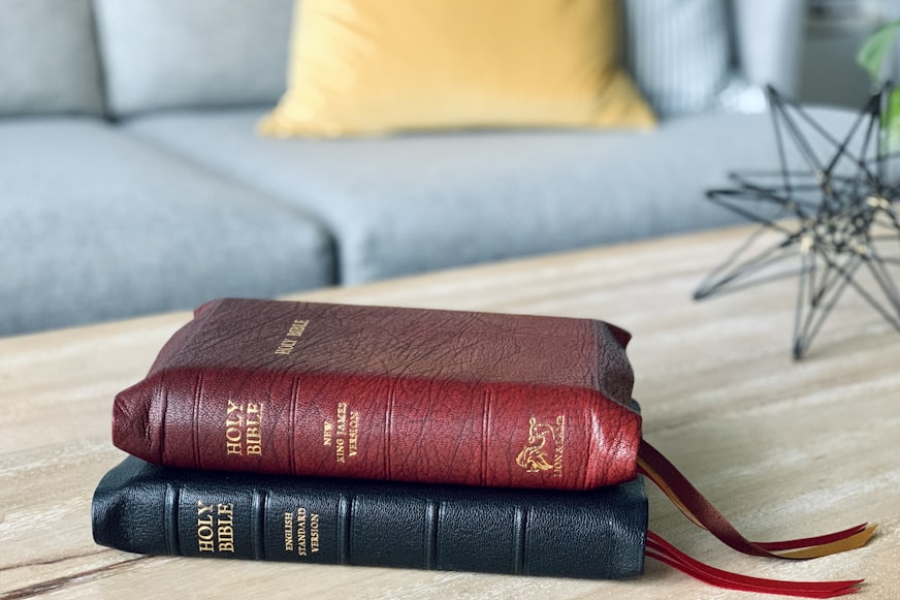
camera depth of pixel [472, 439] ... 63.4 centimetres
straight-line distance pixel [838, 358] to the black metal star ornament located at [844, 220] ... 18.3 centimetres
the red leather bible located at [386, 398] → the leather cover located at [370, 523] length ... 5.2 centimetres
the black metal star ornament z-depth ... 105.4 centimetres
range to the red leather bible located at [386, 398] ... 63.5 centimetres
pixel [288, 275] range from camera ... 119.8 centimetres
